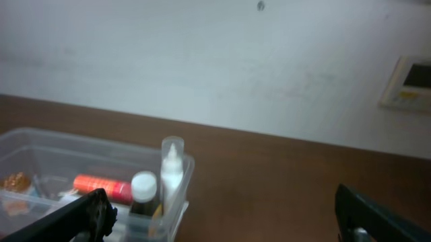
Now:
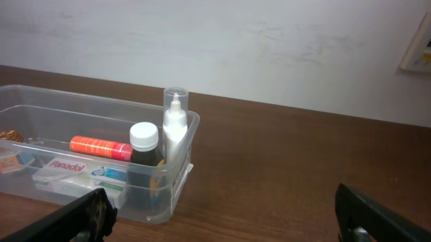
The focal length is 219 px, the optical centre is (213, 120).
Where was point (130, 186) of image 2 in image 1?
[130, 235]
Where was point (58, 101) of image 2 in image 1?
[64, 143]
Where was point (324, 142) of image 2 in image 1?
[313, 174]
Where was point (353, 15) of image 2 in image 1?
[337, 55]
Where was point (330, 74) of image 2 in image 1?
[319, 107]
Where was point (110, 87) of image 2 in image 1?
[111, 117]
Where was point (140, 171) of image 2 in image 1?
[139, 223]
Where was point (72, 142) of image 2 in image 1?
[75, 183]
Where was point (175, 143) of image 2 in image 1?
[172, 190]
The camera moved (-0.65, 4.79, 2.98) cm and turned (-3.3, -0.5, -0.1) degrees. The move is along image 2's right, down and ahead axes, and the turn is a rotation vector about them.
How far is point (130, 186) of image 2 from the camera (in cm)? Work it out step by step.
In image 1: (130, 235)
Lens distortion: small
With the camera's turn undone = (130, 235) rotated by (3.3, 0.5, 0.1) degrees = (134, 219)
Disparity in y = 219 - 186 = 33 px
Pixels from centre = 219 - 120 = 99 px
Depth = (focal length * move down - pixels from centre * move ahead) / disparity = (219 * 4.79 - 99 * 2.98) / 33 = (1049.01 - 295.02) / 33 = 753.99 / 33 = 22.8 cm
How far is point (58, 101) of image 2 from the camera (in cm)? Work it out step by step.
In image 1: (64, 143)
Lens distortion: small
With the camera's turn undone = (64, 143) rotated by (3.3, 0.5, 0.1) degrees = (67, 130)
Disparity in y = 130 - 101 = 29 px
Pixels from centre = 130 - 120 = 10 px
Depth = (focal length * move down - pixels from centre * move ahead) / disparity = (219 * 4.79 - 10 * 2.98) / 29 = (1049.01 - 29.8) / 29 = 1019.21 / 29 = 35.1 cm
